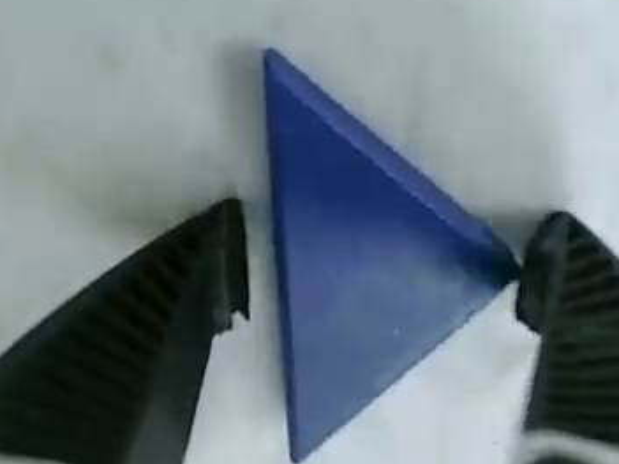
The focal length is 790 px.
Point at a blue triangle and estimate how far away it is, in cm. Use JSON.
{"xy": [390, 265], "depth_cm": 11.4}
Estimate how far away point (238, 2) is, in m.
0.104
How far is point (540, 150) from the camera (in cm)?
11.2
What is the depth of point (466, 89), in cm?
10.9
